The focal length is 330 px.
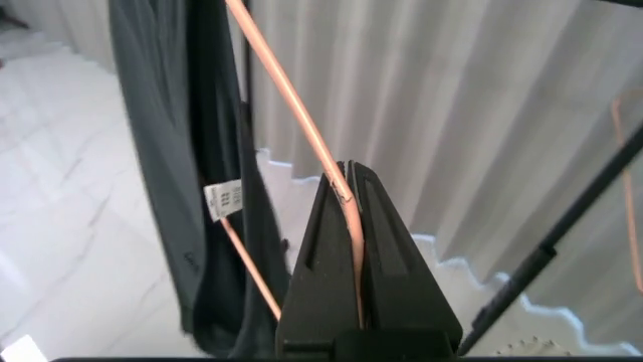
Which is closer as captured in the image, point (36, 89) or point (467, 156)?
point (467, 156)

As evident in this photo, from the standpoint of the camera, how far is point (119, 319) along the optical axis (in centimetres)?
109.9

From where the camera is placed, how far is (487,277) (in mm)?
1288

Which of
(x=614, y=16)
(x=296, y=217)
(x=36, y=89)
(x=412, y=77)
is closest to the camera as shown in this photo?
(x=614, y=16)

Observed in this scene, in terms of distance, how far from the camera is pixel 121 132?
6.066ft

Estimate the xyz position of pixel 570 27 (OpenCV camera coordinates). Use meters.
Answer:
(0.645, -0.395, 0.825)

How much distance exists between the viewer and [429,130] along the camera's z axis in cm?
120.9

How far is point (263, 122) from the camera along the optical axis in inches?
68.80

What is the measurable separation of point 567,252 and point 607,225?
0.155 m

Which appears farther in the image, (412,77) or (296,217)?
(296,217)

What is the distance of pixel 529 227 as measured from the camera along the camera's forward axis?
110.1 centimetres

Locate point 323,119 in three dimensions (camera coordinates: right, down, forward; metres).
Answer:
(0.020, -0.289, 1.509)

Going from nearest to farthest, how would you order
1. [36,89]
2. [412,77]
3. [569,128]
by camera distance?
1. [569,128]
2. [412,77]
3. [36,89]

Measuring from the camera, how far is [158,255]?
1.286m

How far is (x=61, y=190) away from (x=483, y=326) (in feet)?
5.750

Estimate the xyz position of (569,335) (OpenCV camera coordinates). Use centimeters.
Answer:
(91.4, 56.0, 117.5)

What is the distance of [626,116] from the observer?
83.8 centimetres

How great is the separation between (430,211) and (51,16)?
2.979 metres

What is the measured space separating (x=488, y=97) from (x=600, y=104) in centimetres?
27.8

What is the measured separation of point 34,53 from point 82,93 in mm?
800

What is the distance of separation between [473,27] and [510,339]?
1.063 metres

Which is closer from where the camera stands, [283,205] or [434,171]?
[434,171]

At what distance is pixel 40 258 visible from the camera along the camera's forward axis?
4.036 feet
